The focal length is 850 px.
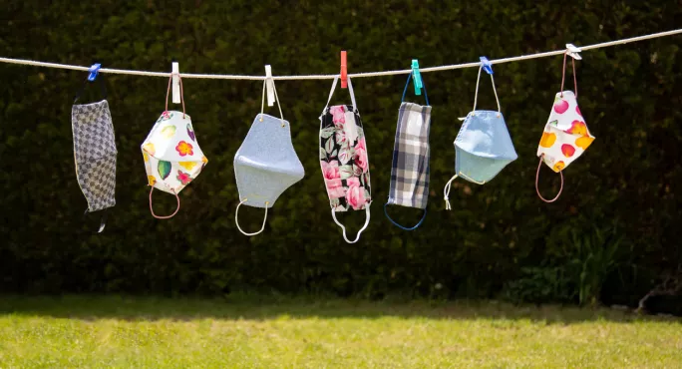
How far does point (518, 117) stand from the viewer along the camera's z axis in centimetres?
562

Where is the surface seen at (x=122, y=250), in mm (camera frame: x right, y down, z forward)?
(-1501, 455, 5863)

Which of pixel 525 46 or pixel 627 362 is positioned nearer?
pixel 627 362

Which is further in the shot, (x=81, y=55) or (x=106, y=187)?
(x=81, y=55)

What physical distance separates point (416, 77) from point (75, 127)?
60.0 inches

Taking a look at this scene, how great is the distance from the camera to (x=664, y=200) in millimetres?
5648

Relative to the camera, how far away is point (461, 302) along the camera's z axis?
5828mm

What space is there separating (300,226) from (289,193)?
241mm

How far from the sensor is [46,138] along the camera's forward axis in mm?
5707

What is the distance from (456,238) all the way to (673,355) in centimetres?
164

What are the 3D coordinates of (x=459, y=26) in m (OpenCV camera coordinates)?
(0.77, -1.03, 5.59)

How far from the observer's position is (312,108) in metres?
5.66

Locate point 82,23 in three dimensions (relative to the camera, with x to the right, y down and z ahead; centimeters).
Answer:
(-172, -107, 567)

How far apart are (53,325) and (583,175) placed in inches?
137

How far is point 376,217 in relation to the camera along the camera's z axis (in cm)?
577

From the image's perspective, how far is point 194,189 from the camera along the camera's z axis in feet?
19.0

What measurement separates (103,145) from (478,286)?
3007mm

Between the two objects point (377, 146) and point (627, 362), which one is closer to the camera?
point (627, 362)

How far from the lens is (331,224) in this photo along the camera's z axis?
19.0ft

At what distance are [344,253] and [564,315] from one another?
150 cm

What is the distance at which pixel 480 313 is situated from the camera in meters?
5.54
